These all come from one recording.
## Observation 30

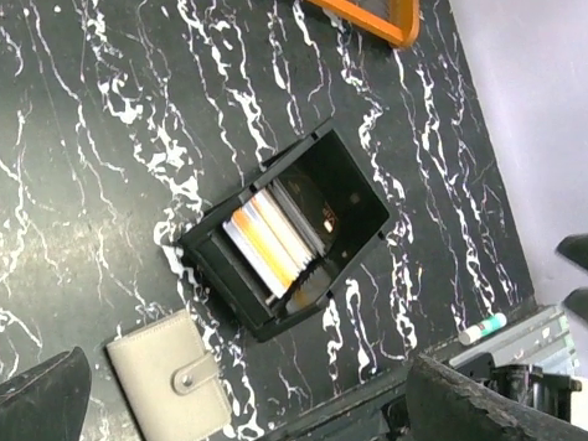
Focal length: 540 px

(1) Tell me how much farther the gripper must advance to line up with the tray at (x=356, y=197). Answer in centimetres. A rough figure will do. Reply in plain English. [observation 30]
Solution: Close to 33 cm.
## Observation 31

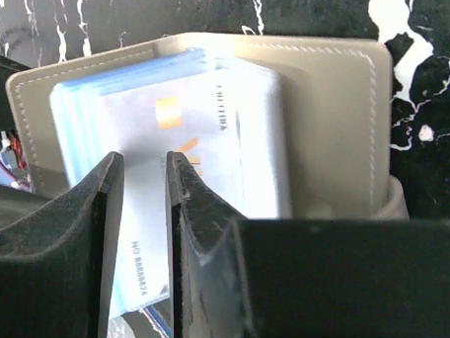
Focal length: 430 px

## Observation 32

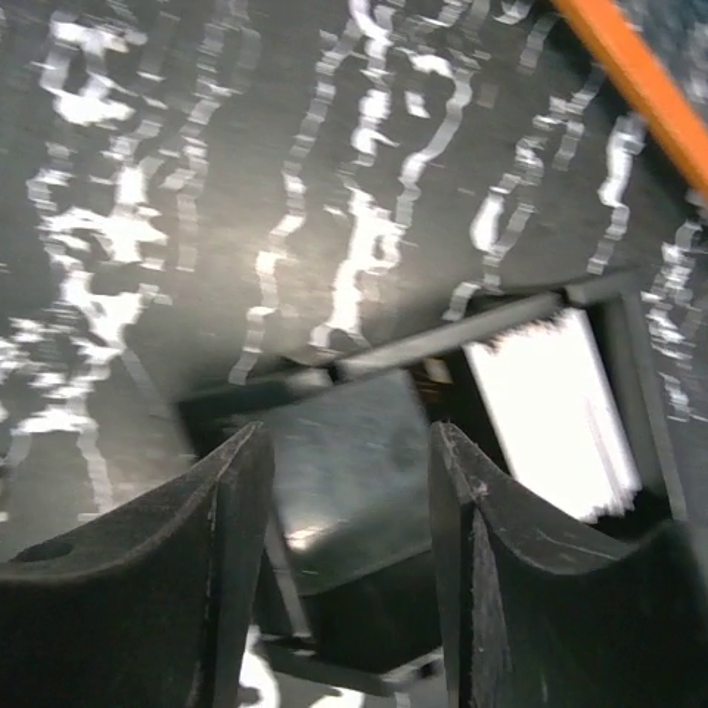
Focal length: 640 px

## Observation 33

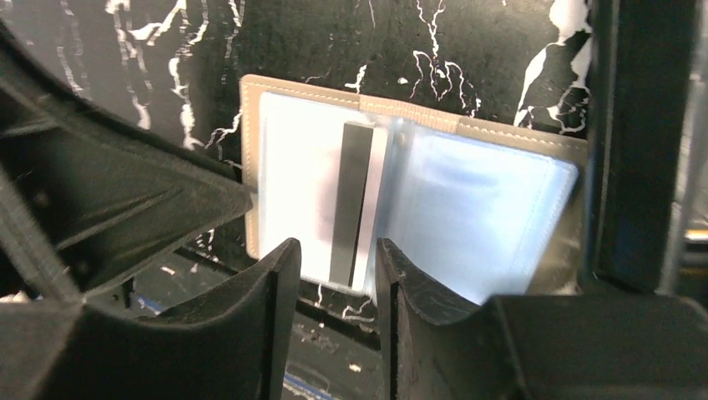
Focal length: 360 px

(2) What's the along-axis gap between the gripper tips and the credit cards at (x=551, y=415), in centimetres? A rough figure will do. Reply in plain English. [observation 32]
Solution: Looks like 7 cm.
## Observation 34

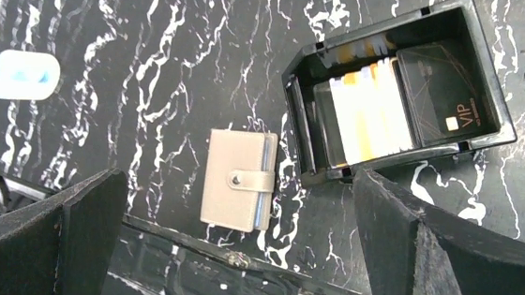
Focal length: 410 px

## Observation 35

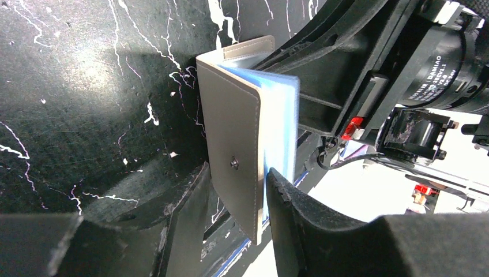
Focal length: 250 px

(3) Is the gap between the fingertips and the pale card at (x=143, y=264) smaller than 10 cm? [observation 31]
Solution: yes
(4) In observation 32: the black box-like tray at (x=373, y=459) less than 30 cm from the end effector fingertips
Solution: yes
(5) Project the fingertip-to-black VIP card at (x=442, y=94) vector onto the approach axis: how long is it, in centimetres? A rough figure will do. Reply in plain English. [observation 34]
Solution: About 17 cm.
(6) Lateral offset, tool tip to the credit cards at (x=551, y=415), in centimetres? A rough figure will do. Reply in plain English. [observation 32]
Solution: Looks like 8 cm right.
